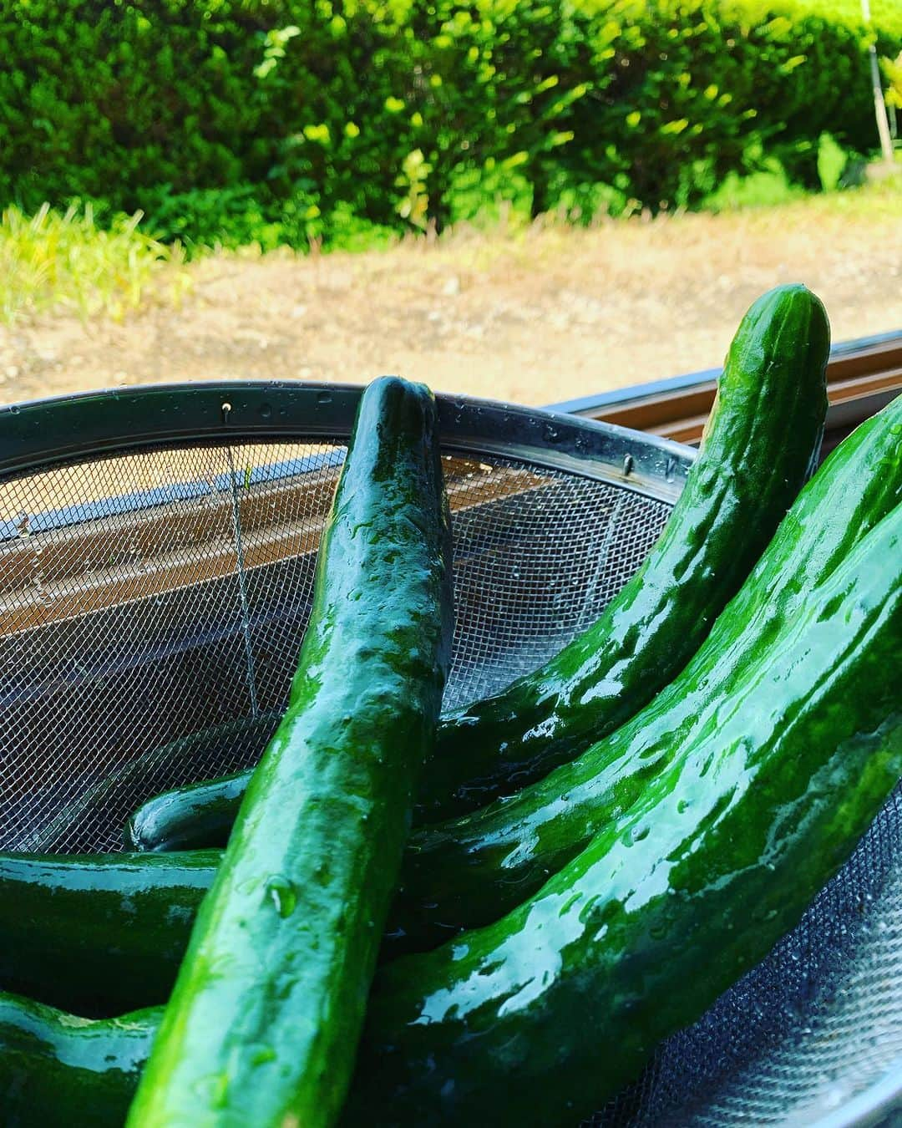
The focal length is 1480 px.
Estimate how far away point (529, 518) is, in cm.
43.1
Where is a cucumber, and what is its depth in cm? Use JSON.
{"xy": [648, 607], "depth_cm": 33.5}
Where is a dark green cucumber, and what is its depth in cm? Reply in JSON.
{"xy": [521, 830], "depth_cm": 29.1}
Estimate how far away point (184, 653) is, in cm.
40.0
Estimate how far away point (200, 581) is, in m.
0.411
